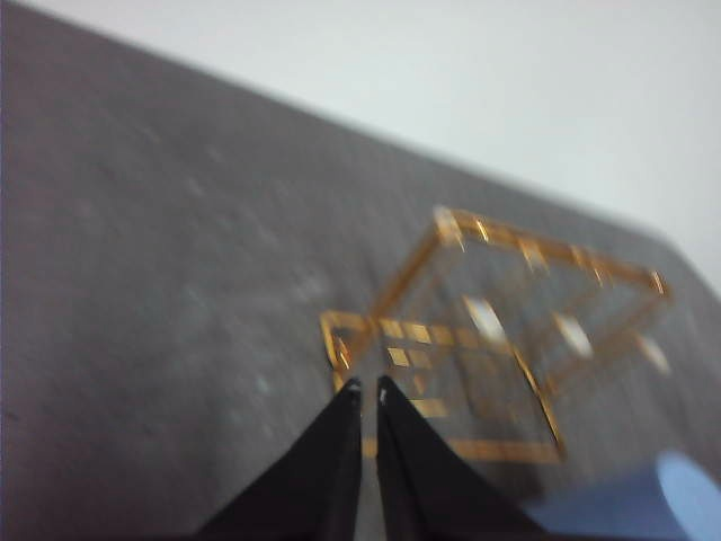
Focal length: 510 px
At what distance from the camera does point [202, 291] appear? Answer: 0.414 m
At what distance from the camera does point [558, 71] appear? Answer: 0.766 m
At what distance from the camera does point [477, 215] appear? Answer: 0.741 m
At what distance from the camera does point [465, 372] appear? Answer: 0.493 m
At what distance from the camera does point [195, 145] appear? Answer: 0.545 m
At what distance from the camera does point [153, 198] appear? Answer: 0.461 m
